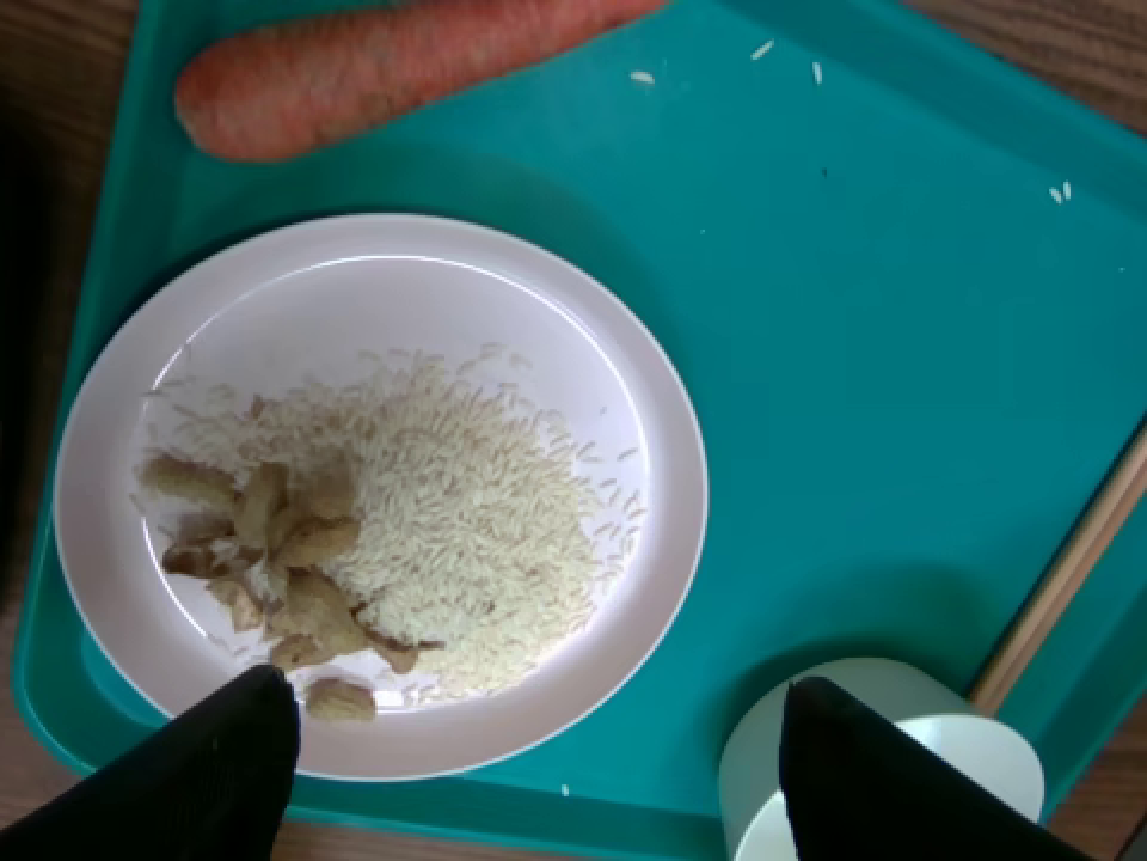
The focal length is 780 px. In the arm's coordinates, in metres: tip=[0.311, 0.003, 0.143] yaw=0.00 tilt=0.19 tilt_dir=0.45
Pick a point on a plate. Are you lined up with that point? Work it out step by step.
Plate: pixel (340, 295)
Spot straight below the gripper: (453, 371)
Gap right in the image ~ -0.030 m
Gap up in the image ~ 0.023 m
Image right, in the arm's axes = (cos(yaw), sin(yaw)) = (cos(0.00), sin(0.00)) = (1.000, 0.000)
Image up, in the arm's axes = (-sin(yaw), cos(yaw)) = (0.000, 1.000)
Move = gap right * image right + gap up * image up = -0.030 * (1.000, 0.000) + 0.023 * (0.000, 1.000) = (-0.030, 0.023) m
Goal = tip + move = (0.311, 0.003) + (-0.030, 0.023) = (0.281, 0.026) m
Length of the move = sqrt((-0.030)**2 + 0.023**2) = 0.038 m
Lined up (within 0.02 m)? 0.038 >= 0.02, so no
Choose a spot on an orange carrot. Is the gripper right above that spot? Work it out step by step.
Orange carrot: pixel (304, 82)
Spot straight below the gripper: (453, 371)
Gap right in the image ~ -0.032 m
Gap up in the image ~ 0.076 m
Image right, in the arm's axes = (cos(yaw), sin(yaw)) = (cos(0.00), sin(0.00)) = (1.000, 0.000)
Image up, in the arm's axes = (-sin(yaw), cos(yaw)) = (0.000, 1.000)
Move = gap right * image right + gap up * image up = -0.032 * (1.000, 0.000) + 0.076 * (0.000, 1.000) = (-0.032, 0.076) m
Goal = tip + move = (0.311, 0.003) + (-0.032, 0.076) = (0.279, 0.079) m
Length of the move = sqrt((-0.032)**2 + 0.076**2) = 0.082 m
Lined up (within 0.02 m)? 0.082 >= 0.02, so no
